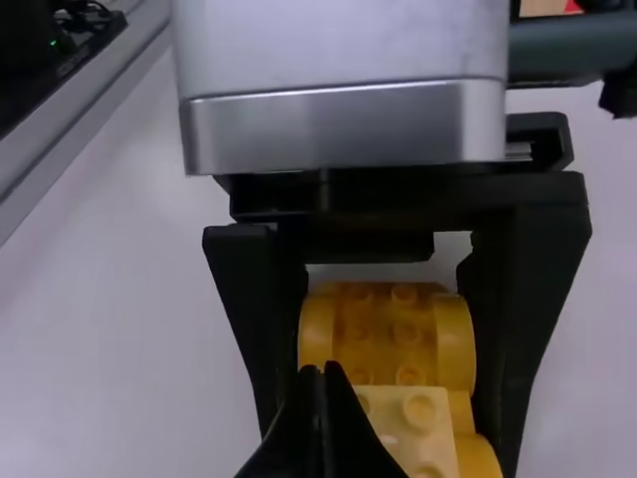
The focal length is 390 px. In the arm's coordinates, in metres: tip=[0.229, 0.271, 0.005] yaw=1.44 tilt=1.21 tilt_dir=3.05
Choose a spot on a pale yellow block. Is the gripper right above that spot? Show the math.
Pale yellow block: pixel (413, 423)
Where the gripper would land: (337, 444)
Gap right in the image ≈ 0.021 m
Gap up in the image ≈ -0.007 m, after correcting for the viewing angle (in raw pixels, the point is above the landing spot)
Image right, in the arm's axes = (cos(yaw), sin(yaw)) = (cos(1.44), sin(1.44)) = (0.130, 0.991)
Image up, in the arm's axes = (-sin(yaw), cos(yaw)) = (-0.991, 0.130)
Move = gap right × image right + gap up × image up = 0.021 × (0.130, 0.991) + (-0.007) × (-0.991, 0.130) = (0.010, 0.020) m
Target = tip + move = (0.229, 0.271) + (0.010, 0.020) = (0.239, 0.291) m
Distance to move = √(0.010² + 0.020²) = 0.022 m
Lined up (within 0.02 m)? 0.022 ≥ 0.02, so no
